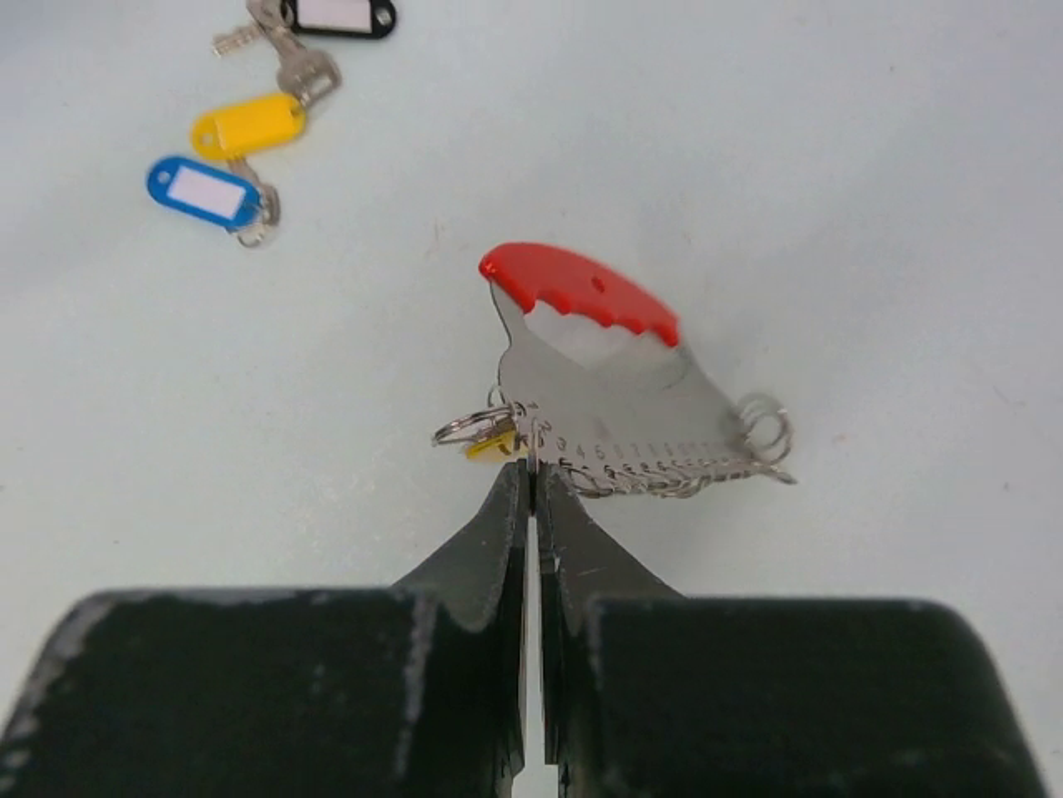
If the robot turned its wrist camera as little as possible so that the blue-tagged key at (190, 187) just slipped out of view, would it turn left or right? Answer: right
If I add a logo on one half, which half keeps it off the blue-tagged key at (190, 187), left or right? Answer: right
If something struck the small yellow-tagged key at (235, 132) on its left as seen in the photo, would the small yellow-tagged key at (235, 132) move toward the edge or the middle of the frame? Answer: the middle
